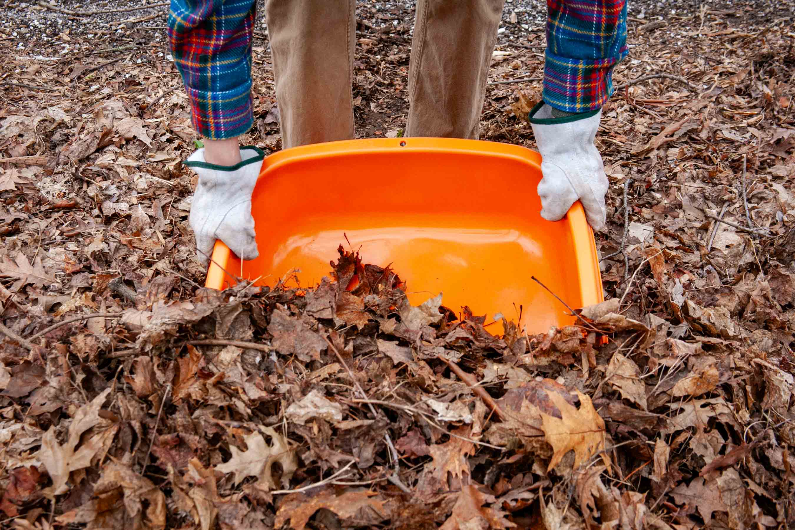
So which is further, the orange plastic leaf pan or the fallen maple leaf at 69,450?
orange plastic leaf pan
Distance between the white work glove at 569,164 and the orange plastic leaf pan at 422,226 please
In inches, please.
8.1
